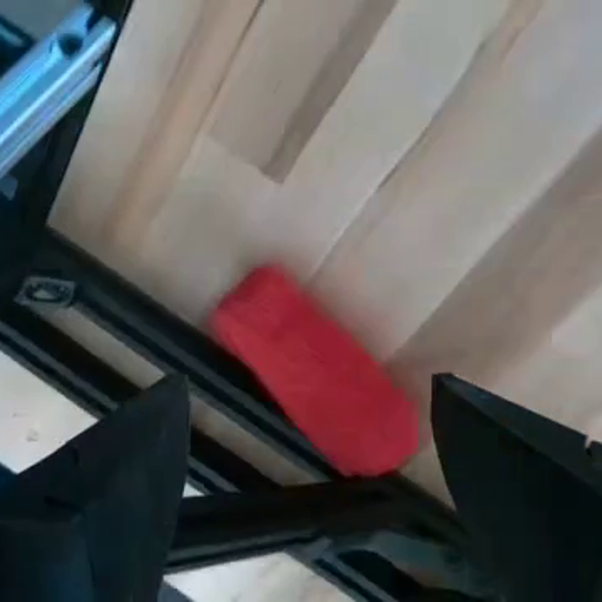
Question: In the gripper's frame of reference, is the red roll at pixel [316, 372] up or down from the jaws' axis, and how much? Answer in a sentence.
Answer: The up/down offset of the red roll at pixel [316, 372] from the tool axis, in the end effector's frame, is 5.3 centimetres down.

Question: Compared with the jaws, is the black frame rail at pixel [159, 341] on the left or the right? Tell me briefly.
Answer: Left, that's it.

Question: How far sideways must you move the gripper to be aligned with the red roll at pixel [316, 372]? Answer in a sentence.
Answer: My estimate is 1.2 centimetres to the right.

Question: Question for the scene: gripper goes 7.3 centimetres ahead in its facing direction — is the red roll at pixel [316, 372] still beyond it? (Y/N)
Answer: Y

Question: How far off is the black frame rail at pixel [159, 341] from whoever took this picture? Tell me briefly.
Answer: Somewhere near 27.1 centimetres.

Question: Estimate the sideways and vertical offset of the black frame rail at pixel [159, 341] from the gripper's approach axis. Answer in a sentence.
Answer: Move 6.3 centimetres to the left and 5.6 centimetres down.

